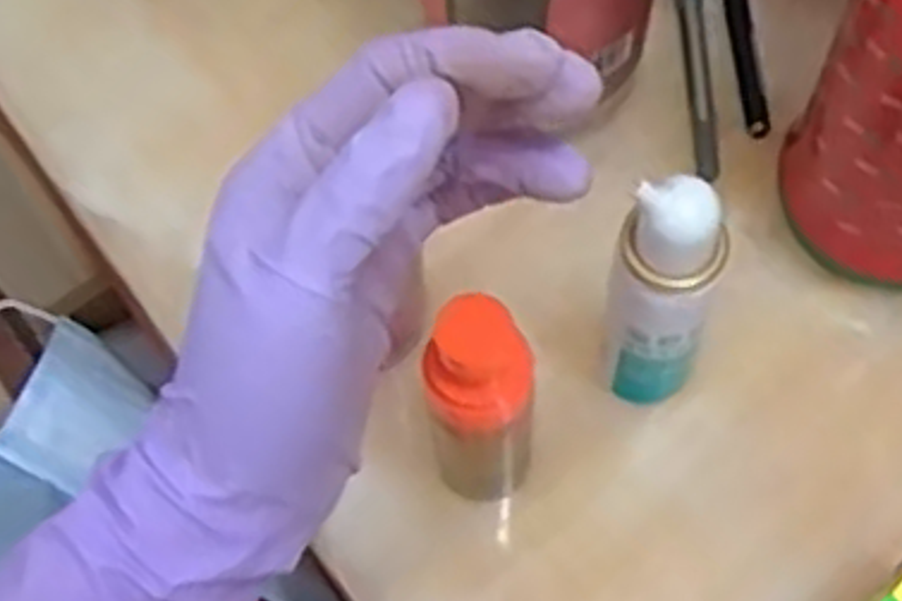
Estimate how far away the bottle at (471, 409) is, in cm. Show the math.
Edges: (478, 292), (478, 500)
Actual size ~ 6.5 cm
Apparent size = 500 - 292 = 208 px
Focal length ~ 1340 px
Depth = focal length * actual size / apparent size = 1340 * 6.5 / 208 = 41.9 cm
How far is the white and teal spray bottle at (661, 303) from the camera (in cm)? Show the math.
Edges: (697, 175), (623, 399)
Actual size ~ 7.5 cm
Apparent size = sqrt((697 - 623)**2 + (399 - 175)**2) = 236 px
Depth = focal length * actual size / apparent size = 1340 * 7.5 / 236 = 42.6 cm
